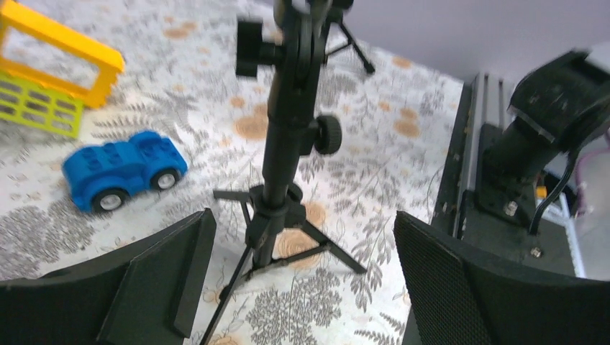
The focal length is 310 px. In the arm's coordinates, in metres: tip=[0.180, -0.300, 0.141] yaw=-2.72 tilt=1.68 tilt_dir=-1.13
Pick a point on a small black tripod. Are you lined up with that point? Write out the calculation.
Small black tripod: at (299, 132)
Spot straight below the gripper: (273, 317)
Offset right in the picture ≈ -0.007 m (measured in the arm's xy plane; from this camera angle, the point appears right of the landing spot)
Offset up in the picture ≈ 0.022 m
Picture right, in the arm's axes = (cos(yaw), sin(yaw)) = (cos(-2.72), sin(-2.72)) = (-0.912, -0.409)
Picture up, in the arm's axes = (-sin(yaw), cos(yaw)) = (0.409, -0.912)
Move = offset right × picture right + offset up × picture up = -0.007 × (-0.912, -0.409) + 0.022 × (0.409, -0.912) = (0.015, -0.017) m
New position = tip + move = (0.180, -0.300) + (0.015, -0.017) = (0.195, -0.317) m
Length of the move = √(0.015² + (-0.017)²) = 0.023 m
Lined up (within 0.02 m)? 0.023 ≥ 0.02, so no
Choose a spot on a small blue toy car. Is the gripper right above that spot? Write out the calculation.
Small blue toy car: at (113, 170)
Spot straight below the gripper: (273, 317)
Offset right in the picture ≈ -0.148 m
Offset up in the picture ≈ 0.095 m
Picture right, in the arm's axes = (cos(yaw), sin(yaw)) = (cos(-2.72), sin(-2.72)) = (-0.912, -0.409)
Picture up, in the arm's axes = (-sin(yaw), cos(yaw)) = (0.409, -0.912)
Move = offset right × picture right + offset up × picture up = -0.148 × (-0.912, -0.409) + 0.095 × (0.409, -0.912) = (0.174, -0.026) m
New position = tip + move = (0.180, -0.300) + (0.174, -0.026) = (0.354, -0.326) m
Length of the move = √(0.174² + (-0.026)²) = 0.176 m
Lined up (within 0.02 m)? 0.176 ≥ 0.02, so no
